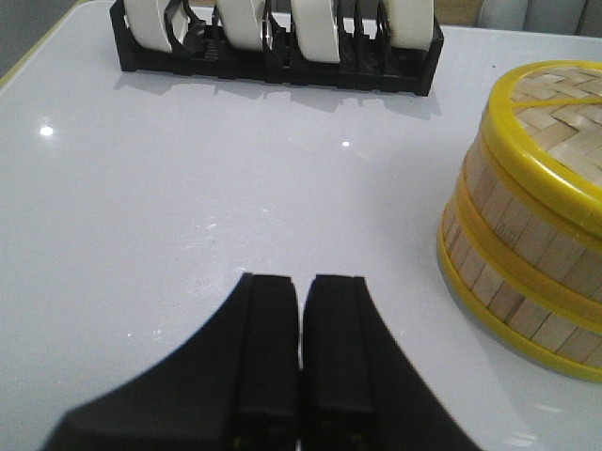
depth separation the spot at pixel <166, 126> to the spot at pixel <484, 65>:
159 millimetres
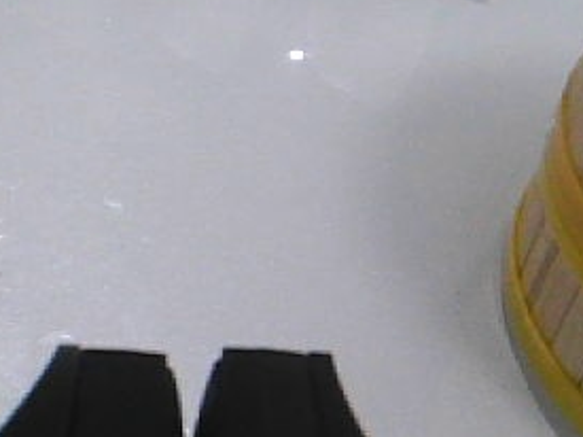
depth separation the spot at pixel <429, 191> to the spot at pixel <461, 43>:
83 millimetres
